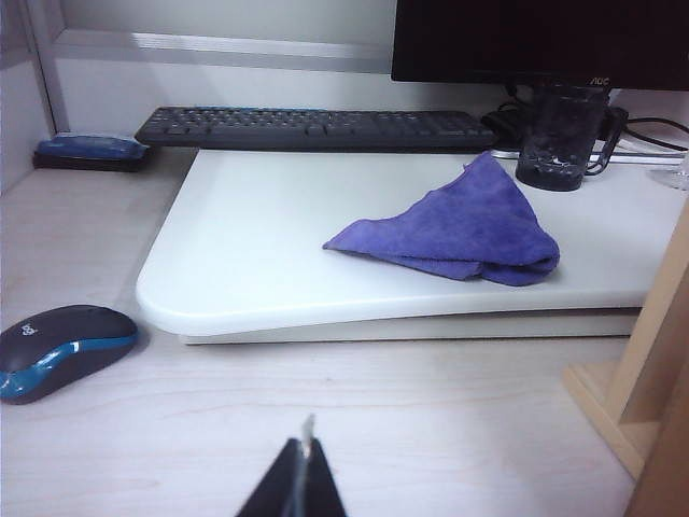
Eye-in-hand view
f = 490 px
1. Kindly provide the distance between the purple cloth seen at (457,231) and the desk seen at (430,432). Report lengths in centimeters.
Approximately 14.7 centimeters
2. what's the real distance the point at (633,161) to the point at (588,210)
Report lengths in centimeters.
Approximately 20.5 centimeters
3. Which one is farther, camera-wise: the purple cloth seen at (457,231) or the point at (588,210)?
The point at (588,210)
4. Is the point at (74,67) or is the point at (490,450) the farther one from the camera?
The point at (74,67)
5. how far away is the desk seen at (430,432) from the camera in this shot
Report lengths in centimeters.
Approximately 31.3 centimeters
